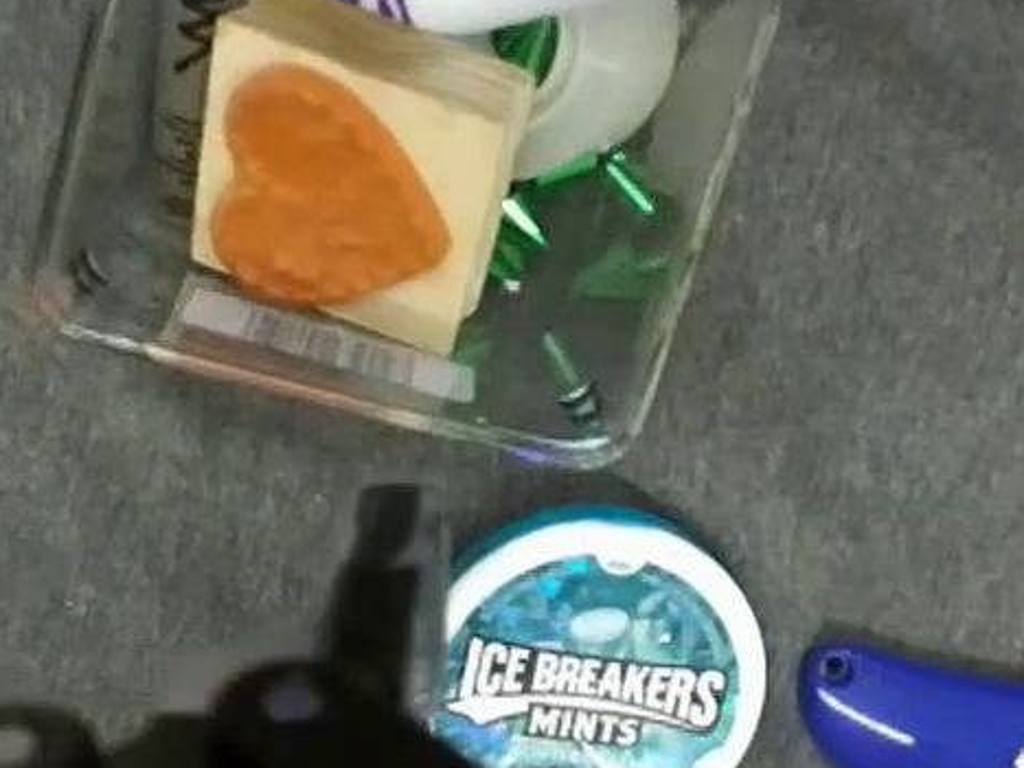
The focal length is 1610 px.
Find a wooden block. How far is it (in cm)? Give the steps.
Position in the image: (360, 137)
Opposite edges: (208, 119), (498, 211)
Size in pixels = √((498 − 208)² + (211 − 119)²) = 304 px
Physical size ≈ 5.0 cm
Depth = focal length × physical size / size in pixels = 1610 × 5.0 / 304 = 26.5 cm
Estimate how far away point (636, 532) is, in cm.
34.1
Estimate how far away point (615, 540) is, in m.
0.340
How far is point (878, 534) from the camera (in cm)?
36.7
